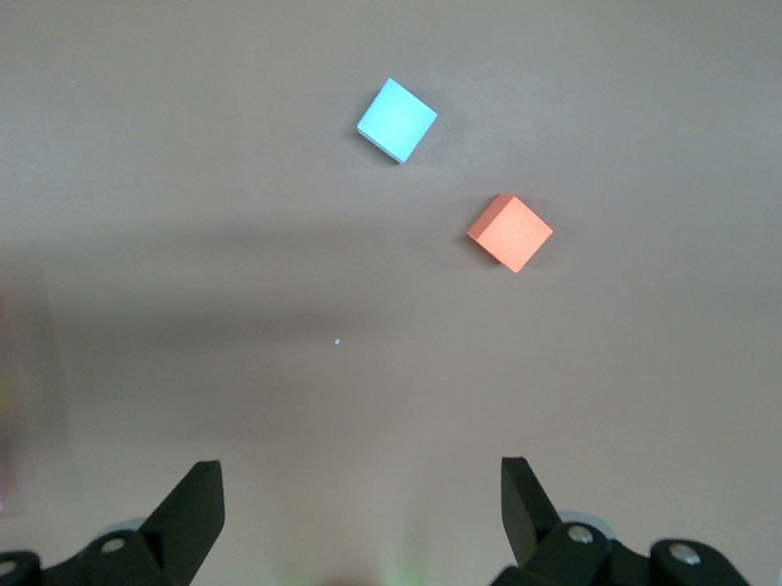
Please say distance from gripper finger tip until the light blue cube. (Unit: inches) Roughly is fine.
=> 16 in
